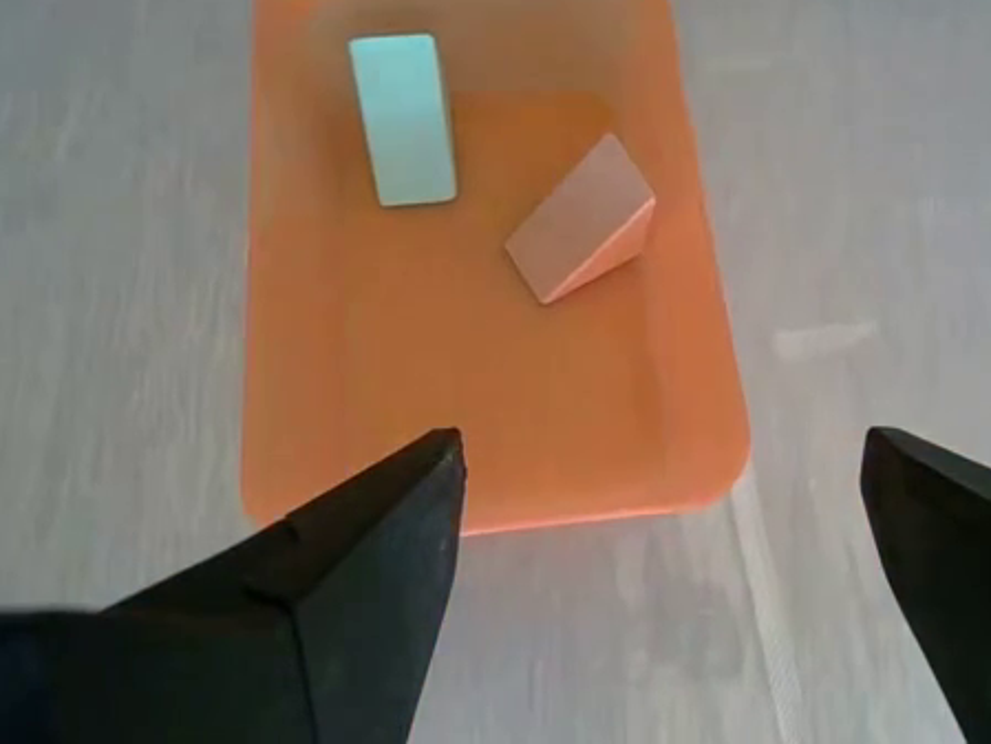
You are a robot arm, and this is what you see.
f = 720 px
### Which way in the image should the light blue block at pixel (x=400, y=120) be dragged so it ends up nearer the tan wedge, right or left?
right

### If the tan wedge were moved slightly leftward in the frame, would it get farther from the light blue block at pixel (x=400, y=120) in the image?
no

